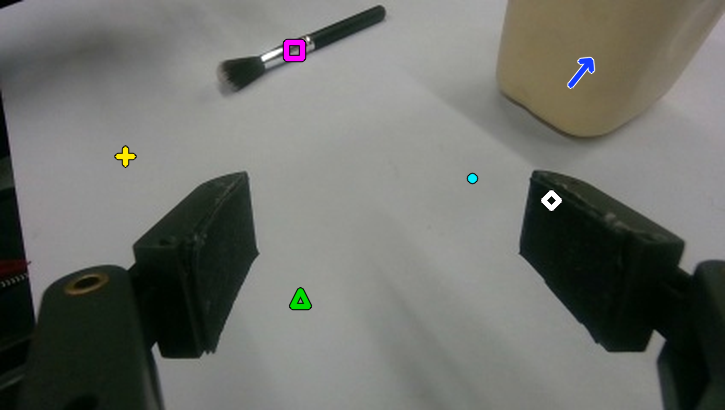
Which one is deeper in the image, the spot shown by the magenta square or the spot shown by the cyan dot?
The spot shown by the magenta square.
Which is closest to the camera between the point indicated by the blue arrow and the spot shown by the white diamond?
The spot shown by the white diamond.
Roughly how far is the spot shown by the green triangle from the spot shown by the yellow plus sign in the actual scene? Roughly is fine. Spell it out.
Seventeen centimetres.
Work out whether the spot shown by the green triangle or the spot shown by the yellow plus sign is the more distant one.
The spot shown by the yellow plus sign.
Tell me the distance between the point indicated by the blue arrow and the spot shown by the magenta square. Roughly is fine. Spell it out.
Twenty-one centimetres.
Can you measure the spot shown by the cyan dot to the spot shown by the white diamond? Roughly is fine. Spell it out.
Twelve centimetres.
